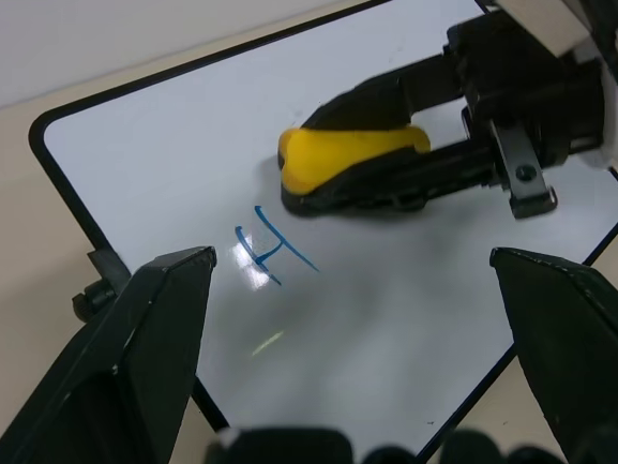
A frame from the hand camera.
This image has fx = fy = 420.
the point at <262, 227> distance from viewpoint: 0.179 m.
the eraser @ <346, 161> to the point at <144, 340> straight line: 0.127 m.
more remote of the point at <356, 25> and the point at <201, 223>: The point at <356, 25>.
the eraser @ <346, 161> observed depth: 0.177 m.
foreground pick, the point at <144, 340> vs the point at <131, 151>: The point at <144, 340>.
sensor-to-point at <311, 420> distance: 0.161 m.
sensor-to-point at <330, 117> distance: 0.178 m.
